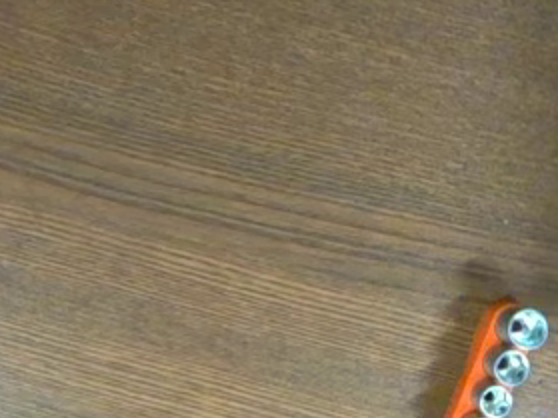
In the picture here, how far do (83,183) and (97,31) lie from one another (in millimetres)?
64

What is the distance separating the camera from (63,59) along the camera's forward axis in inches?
10.61

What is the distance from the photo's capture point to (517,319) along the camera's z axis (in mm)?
257

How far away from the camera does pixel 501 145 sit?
281 mm

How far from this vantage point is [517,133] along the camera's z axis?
28.1 centimetres

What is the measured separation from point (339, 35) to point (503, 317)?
0.13 metres

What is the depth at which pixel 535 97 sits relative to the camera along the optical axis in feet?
0.93

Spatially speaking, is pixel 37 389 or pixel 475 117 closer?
pixel 37 389

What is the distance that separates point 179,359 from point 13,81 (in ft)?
0.45

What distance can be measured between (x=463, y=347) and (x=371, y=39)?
0.13 m

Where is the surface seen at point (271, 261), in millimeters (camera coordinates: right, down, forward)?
(-4, 22, 270)

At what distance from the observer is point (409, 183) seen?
277 millimetres

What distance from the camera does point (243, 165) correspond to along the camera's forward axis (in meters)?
0.27

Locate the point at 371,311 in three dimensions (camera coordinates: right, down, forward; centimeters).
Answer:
(3.7, 4.3, 27.2)

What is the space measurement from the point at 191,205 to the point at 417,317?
10.5 centimetres

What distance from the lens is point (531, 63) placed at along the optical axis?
0.28 m

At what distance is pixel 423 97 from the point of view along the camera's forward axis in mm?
280

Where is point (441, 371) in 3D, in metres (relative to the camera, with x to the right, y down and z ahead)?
(0.067, 0.068, 0.272)

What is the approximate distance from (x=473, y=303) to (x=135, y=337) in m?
0.14
